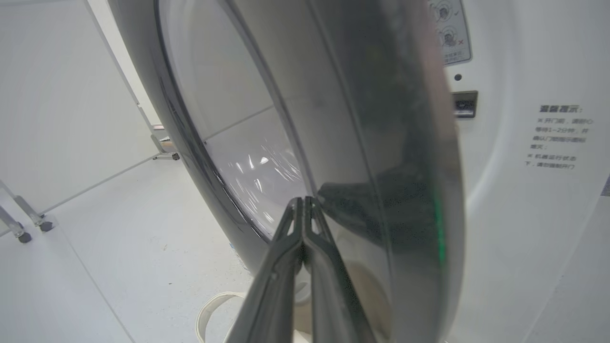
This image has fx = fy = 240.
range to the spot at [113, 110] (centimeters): 189.5
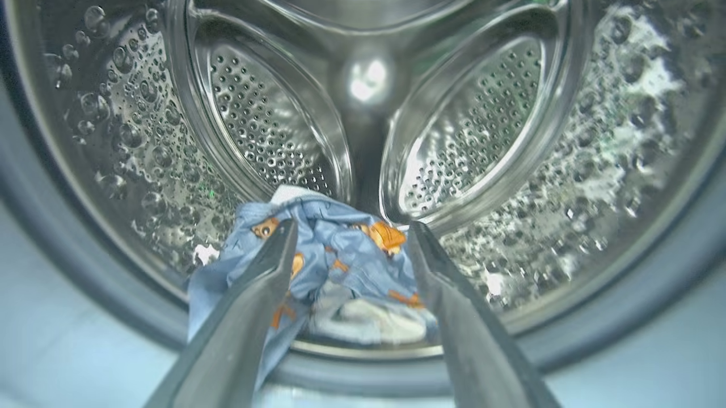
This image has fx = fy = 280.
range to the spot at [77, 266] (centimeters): 15.6
